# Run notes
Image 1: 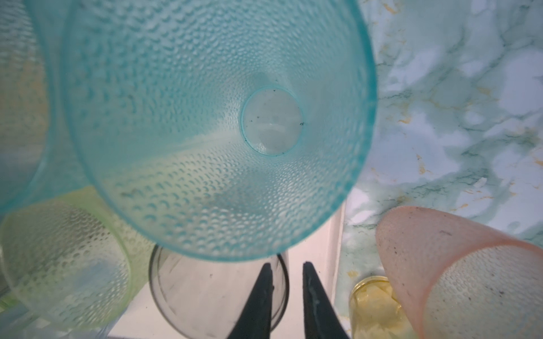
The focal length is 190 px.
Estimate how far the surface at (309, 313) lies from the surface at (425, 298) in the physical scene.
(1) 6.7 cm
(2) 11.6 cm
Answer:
1
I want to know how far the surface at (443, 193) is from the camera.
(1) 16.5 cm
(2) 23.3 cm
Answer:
1
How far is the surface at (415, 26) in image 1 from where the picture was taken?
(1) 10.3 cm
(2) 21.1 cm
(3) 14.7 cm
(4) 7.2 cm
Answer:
3
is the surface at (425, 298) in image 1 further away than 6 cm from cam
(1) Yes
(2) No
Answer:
1
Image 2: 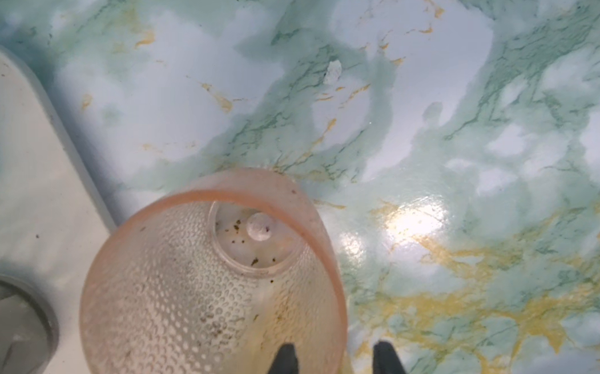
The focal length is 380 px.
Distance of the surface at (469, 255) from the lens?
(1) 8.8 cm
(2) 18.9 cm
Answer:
2
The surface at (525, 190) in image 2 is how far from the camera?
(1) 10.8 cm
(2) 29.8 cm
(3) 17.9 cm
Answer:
3
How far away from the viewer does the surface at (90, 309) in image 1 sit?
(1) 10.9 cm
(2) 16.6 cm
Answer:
1
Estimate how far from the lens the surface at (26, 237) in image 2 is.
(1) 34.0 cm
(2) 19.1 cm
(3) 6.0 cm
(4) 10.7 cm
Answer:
2
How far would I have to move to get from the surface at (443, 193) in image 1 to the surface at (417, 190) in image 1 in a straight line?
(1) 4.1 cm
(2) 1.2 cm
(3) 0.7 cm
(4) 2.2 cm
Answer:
4
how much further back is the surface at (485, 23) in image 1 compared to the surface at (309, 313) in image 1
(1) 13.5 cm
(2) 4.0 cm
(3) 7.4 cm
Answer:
3
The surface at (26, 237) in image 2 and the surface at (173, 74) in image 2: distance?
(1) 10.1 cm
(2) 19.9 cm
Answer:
1
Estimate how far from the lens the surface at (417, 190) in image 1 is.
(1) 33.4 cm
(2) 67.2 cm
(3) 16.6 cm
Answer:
3
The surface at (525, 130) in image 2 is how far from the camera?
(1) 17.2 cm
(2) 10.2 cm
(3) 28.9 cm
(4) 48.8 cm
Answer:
1
